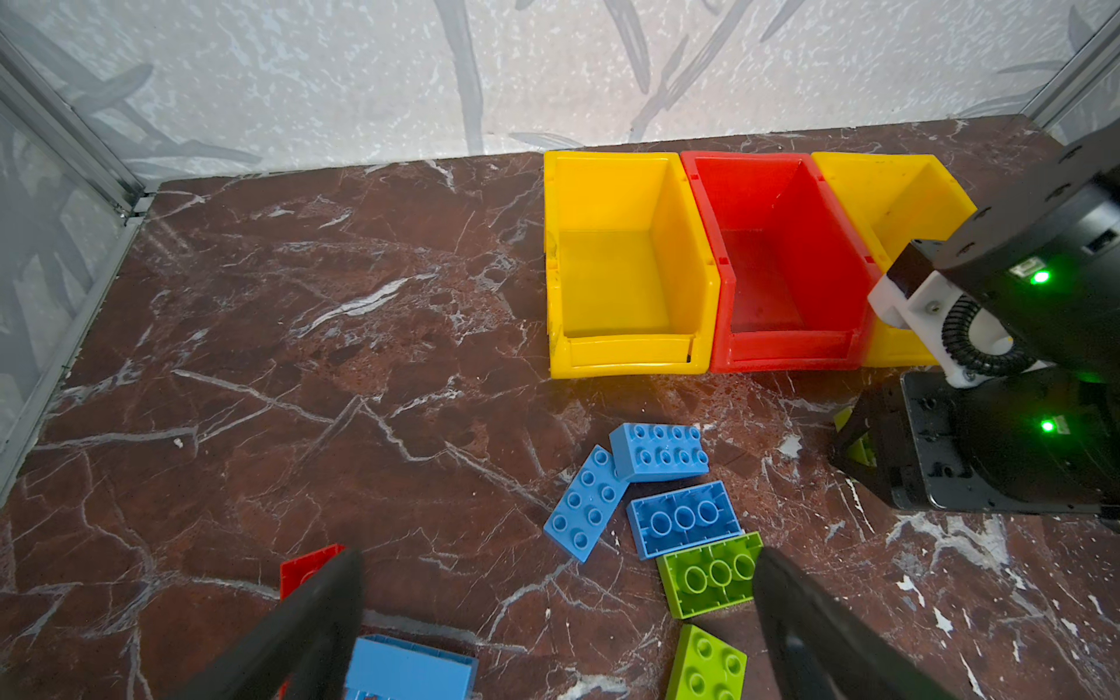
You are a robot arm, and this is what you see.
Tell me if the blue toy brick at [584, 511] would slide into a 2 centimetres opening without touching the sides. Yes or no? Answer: no
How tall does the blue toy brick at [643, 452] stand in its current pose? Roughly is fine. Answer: 4 centimetres
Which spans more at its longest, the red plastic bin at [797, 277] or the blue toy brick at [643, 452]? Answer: the red plastic bin
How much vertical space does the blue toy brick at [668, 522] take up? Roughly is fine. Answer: 2 centimetres
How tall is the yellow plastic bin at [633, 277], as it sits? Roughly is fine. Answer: 8 centimetres
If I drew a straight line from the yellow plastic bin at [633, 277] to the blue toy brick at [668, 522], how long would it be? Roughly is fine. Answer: 21 centimetres
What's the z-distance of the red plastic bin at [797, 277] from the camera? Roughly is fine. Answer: 35 centimetres
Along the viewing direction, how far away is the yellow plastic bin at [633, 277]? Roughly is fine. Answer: 37 centimetres
